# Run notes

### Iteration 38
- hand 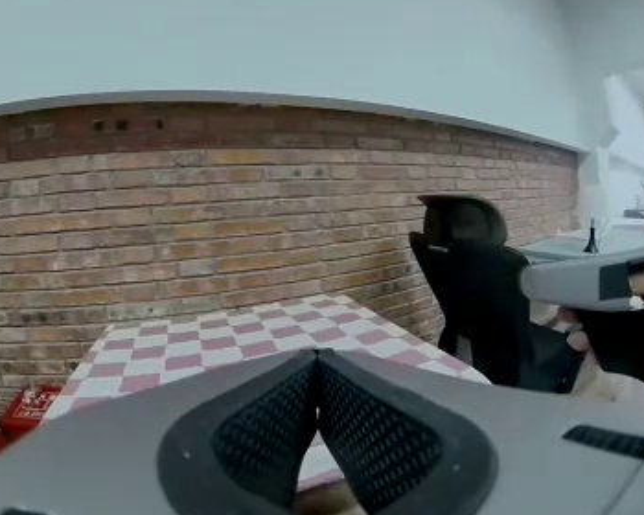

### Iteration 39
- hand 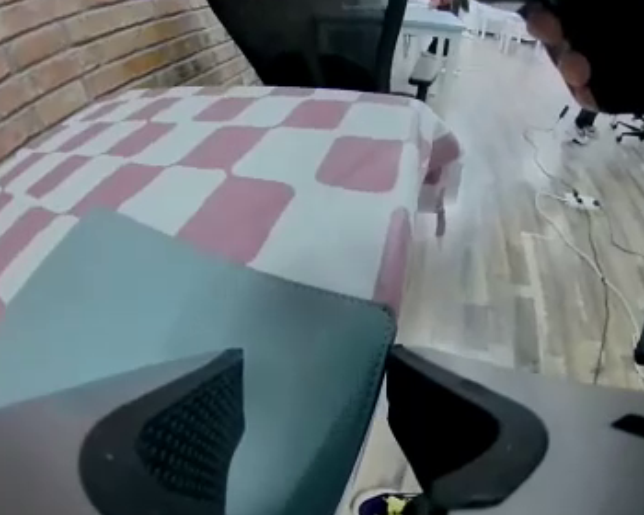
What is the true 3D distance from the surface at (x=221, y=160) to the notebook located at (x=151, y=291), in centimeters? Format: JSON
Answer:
{"result_cm": 14}
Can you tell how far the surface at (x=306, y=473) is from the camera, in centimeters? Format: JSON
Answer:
{"result_cm": 11}
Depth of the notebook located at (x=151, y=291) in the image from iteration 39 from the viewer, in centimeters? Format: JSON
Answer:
{"result_cm": 14}
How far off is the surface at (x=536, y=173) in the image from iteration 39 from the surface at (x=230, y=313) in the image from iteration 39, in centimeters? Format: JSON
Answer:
{"result_cm": 187}
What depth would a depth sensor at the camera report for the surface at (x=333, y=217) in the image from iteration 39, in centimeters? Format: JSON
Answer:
{"result_cm": 18}
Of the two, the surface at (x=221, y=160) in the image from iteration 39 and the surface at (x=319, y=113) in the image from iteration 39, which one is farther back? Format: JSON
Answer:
{"result": "surface at (x=319, y=113) in the image from iteration 39"}
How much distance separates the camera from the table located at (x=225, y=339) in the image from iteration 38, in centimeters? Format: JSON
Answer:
{"result_cm": 71}
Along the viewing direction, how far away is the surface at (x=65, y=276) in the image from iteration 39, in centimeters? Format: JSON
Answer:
{"result_cm": 15}
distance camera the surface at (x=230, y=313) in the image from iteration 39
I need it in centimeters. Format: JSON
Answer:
{"result_cm": 13}
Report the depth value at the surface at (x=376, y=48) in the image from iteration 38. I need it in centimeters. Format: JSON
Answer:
{"result_cm": 83}
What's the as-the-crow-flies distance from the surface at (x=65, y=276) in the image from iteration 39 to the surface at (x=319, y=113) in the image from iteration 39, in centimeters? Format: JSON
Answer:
{"result_cm": 29}
